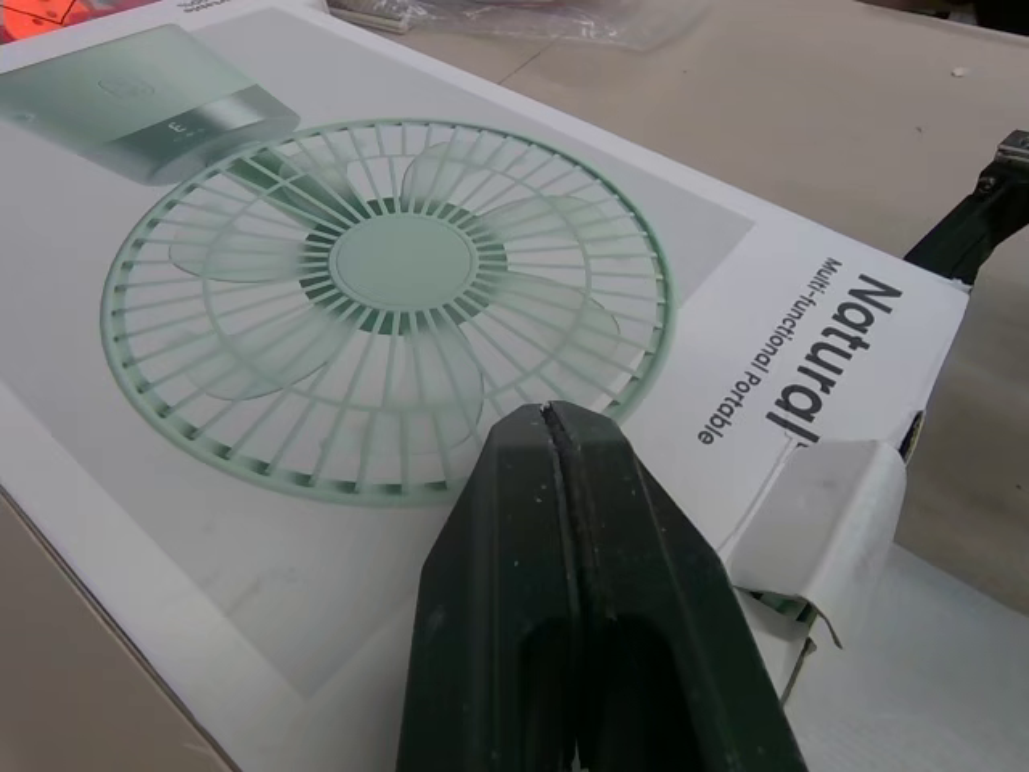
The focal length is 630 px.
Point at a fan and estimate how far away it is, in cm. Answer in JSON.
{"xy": [341, 301], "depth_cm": 12.4}
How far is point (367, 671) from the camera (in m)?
0.082
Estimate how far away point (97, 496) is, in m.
0.095
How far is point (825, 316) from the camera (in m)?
0.129
